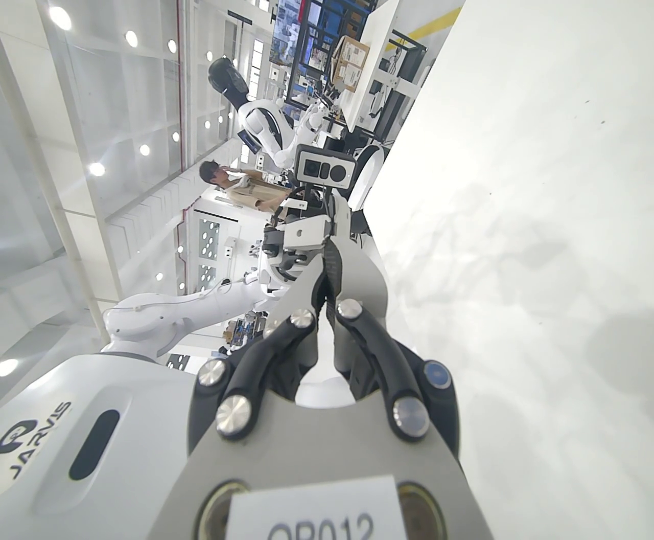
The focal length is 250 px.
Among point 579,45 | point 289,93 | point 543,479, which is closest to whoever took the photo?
point 543,479

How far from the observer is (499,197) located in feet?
0.798

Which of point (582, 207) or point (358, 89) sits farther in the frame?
point (358, 89)

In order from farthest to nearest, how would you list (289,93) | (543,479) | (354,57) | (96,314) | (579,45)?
(96,314)
(289,93)
(354,57)
(579,45)
(543,479)

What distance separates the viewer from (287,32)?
3484 mm

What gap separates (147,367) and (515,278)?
1.727ft

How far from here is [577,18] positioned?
0.676 feet

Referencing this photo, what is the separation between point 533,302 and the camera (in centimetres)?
19.0

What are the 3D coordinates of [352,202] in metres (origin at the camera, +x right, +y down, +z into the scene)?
(0.176, -0.438, 1.880)

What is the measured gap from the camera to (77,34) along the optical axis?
2.741 m

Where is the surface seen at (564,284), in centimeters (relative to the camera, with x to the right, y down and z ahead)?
(17.6, 2.1, 17.4)

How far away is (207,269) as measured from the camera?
5543 mm

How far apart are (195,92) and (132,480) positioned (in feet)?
20.589

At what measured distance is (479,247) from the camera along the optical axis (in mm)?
252

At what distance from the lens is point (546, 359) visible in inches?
6.79

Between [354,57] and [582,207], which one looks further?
[354,57]

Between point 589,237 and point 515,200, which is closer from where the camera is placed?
point 589,237

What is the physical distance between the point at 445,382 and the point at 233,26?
260.69 inches

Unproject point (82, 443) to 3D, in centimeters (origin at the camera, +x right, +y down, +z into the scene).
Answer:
(-30.1, 22.6, 26.7)

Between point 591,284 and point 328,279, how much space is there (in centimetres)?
18.7

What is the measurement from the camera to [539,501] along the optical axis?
15.4 cm

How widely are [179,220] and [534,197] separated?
611.0 cm

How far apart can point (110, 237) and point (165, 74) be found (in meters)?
3.087
